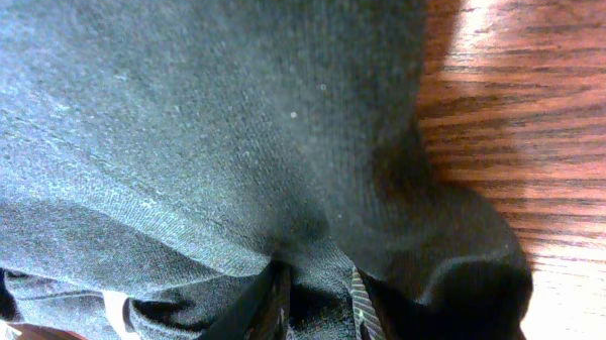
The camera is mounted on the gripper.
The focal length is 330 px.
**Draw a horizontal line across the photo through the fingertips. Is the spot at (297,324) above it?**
No.

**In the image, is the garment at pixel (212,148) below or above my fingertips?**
Above.

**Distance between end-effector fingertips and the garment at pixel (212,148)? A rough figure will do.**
Around 0.05 meters.

